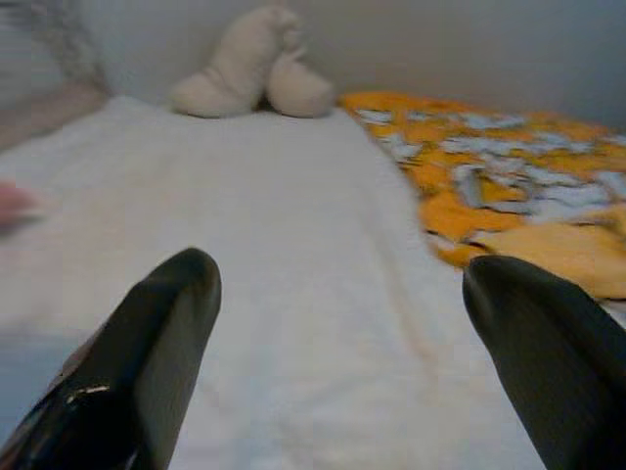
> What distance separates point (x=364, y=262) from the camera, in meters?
0.482 m
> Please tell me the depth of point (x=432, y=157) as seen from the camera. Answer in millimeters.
832 mm
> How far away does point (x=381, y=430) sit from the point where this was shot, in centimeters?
29.4 cm
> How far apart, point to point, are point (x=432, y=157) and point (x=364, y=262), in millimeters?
443 mm
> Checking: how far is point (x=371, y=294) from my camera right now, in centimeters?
43.0 cm
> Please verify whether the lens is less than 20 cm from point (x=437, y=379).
no
